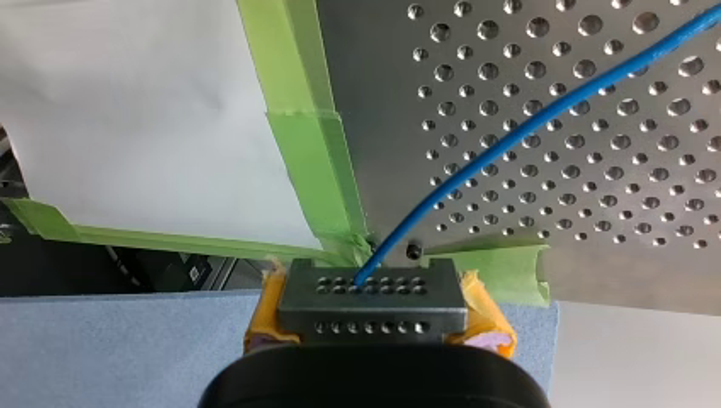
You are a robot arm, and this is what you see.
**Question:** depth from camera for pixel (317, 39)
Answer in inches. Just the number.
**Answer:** 9.6

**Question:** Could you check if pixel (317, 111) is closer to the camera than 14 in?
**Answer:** Yes.

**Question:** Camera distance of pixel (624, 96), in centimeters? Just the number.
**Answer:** 22.7

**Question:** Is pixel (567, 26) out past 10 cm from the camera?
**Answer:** Yes.

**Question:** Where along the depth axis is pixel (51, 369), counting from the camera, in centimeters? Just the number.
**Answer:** 47.9

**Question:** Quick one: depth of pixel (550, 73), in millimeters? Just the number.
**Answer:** 227

